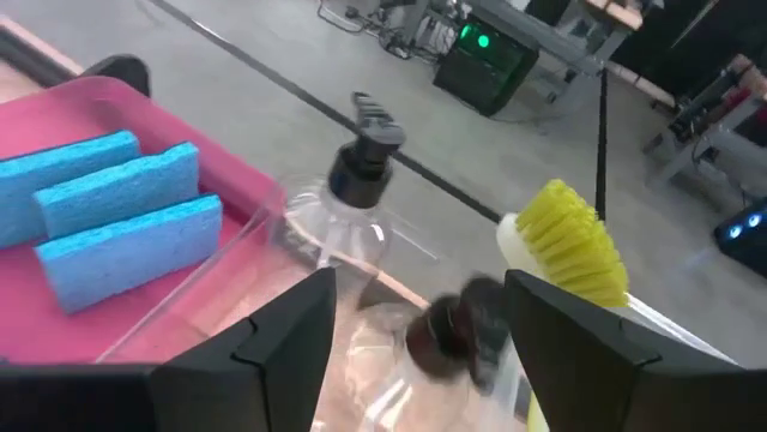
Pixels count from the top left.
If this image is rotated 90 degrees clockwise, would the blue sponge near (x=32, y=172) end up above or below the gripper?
above
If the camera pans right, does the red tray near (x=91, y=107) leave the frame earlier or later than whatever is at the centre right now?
earlier
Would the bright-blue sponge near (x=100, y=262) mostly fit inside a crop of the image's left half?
yes
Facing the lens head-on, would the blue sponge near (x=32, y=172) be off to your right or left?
right
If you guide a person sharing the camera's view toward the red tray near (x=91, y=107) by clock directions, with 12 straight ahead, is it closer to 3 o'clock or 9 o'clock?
9 o'clock
